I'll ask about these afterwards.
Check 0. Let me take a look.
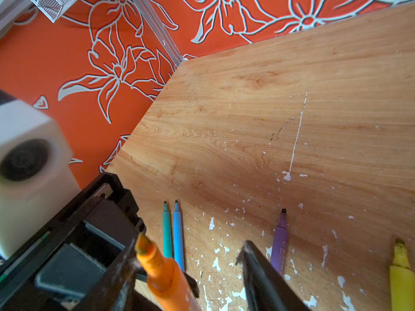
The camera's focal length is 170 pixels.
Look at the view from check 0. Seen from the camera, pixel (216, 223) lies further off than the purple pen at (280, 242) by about 66 mm.
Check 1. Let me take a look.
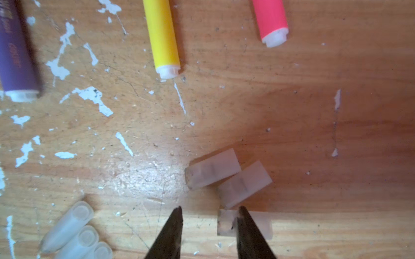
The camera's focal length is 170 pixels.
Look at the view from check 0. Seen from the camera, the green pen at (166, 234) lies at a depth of 319 mm.
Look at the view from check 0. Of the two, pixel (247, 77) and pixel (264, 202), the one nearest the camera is pixel (264, 202).
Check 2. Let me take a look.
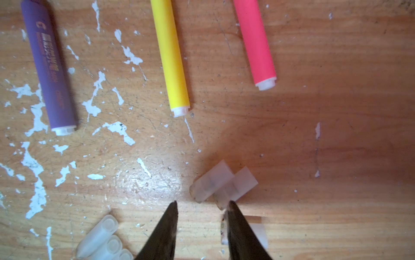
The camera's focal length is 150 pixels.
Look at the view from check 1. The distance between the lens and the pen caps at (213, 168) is 116 mm.
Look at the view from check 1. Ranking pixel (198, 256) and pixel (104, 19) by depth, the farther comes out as pixel (198, 256).
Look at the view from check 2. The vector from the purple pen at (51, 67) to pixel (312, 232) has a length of 249 mm.
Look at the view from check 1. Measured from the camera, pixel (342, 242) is 121 mm away.
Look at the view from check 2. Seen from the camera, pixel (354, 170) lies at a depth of 116 mm.
